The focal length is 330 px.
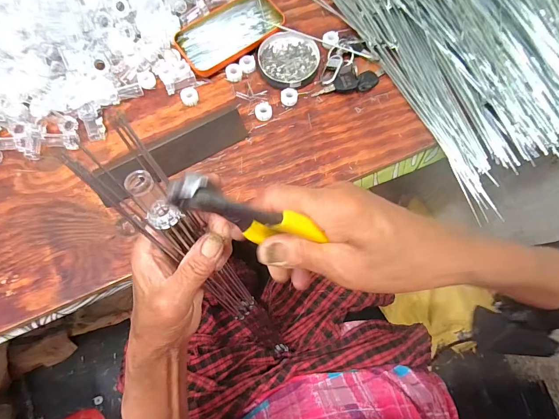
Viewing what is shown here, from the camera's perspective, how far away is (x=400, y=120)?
437 millimetres

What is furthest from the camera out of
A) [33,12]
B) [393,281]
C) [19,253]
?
[33,12]

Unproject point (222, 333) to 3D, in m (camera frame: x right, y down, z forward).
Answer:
(-0.087, 0.190, 0.486)

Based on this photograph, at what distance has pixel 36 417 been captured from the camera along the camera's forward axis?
97.6 centimetres

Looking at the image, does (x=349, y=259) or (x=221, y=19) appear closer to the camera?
(x=349, y=259)

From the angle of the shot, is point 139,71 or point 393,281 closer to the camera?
point 393,281

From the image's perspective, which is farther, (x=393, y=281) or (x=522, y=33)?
(x=522, y=33)

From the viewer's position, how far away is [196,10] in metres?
0.47

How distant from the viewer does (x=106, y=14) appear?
442 mm

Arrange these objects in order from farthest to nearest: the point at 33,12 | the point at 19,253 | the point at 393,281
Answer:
the point at 33,12 > the point at 19,253 > the point at 393,281

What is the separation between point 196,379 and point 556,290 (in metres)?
0.40

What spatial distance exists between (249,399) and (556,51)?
0.58 meters

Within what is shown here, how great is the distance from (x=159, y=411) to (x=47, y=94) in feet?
1.33

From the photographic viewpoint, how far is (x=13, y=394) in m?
0.92

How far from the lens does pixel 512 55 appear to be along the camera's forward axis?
0.42 metres

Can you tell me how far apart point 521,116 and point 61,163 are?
1.921 ft

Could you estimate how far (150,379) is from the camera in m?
0.26

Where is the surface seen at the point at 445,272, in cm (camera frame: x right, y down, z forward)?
(10.1, 3.9, 19.8)

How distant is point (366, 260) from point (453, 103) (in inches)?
13.32

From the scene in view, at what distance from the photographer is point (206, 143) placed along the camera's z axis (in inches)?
16.40

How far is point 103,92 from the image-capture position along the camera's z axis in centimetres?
43.6

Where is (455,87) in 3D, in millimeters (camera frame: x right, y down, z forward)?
(230, -158, 437)

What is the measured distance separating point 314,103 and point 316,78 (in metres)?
0.04
